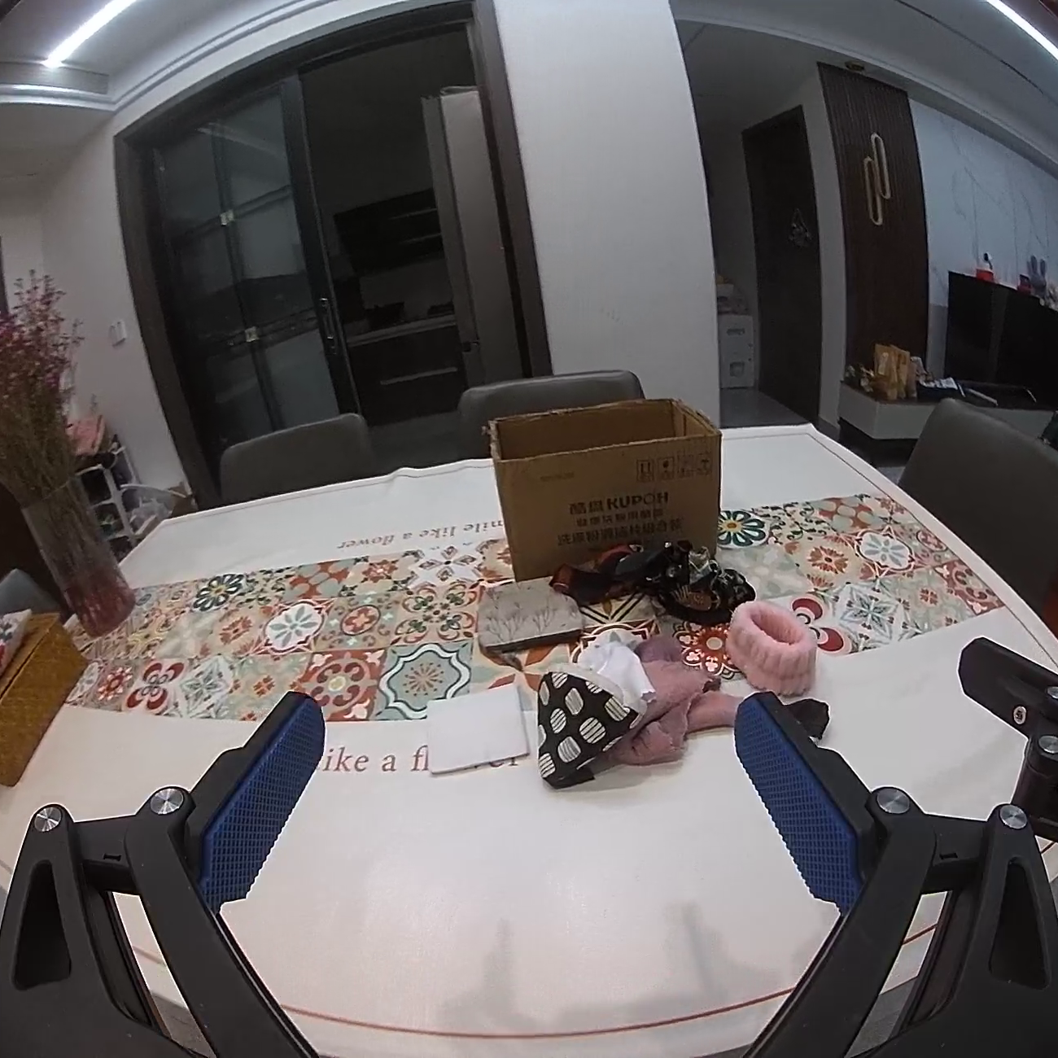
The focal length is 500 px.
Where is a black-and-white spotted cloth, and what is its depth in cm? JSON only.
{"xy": [586, 714], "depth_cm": 32.0}
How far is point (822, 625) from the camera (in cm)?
42.5
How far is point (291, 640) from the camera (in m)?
0.52
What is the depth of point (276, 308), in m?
1.52
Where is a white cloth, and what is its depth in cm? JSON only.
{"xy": [474, 729], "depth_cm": 38.9}
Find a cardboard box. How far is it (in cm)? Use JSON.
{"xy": [586, 479], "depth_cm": 47.9}
